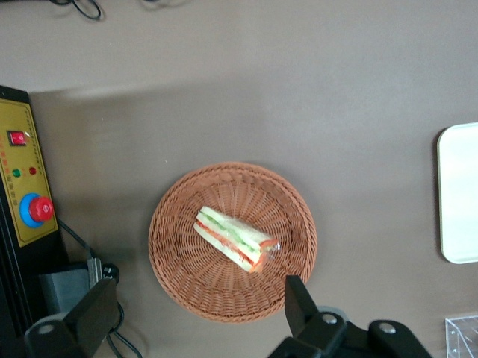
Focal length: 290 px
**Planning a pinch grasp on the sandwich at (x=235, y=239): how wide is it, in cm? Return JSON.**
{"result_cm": 5.9}

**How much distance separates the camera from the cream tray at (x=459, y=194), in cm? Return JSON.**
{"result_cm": 54.4}

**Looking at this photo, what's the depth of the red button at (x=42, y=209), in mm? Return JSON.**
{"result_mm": 494}

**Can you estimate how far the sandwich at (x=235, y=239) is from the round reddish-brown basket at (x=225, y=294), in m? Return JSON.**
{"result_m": 0.157}

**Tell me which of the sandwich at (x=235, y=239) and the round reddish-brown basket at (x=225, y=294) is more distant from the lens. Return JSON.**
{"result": "round reddish-brown basket"}

